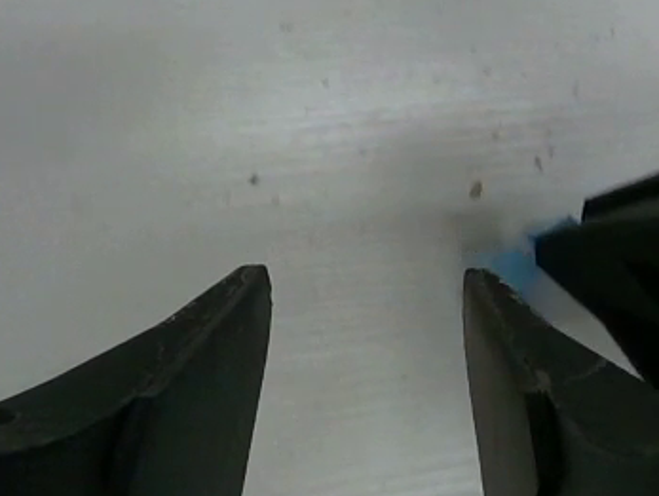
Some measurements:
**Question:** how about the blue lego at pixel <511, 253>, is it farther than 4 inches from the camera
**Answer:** yes

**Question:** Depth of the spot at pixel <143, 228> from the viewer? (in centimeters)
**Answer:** 21.5 centimeters

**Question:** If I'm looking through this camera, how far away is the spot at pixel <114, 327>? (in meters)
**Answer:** 0.211 meters

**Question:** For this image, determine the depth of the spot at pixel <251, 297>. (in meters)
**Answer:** 0.134 meters

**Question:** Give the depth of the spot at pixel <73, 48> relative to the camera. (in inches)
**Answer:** 8.4 inches

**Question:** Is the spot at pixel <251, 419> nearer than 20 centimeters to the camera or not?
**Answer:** yes

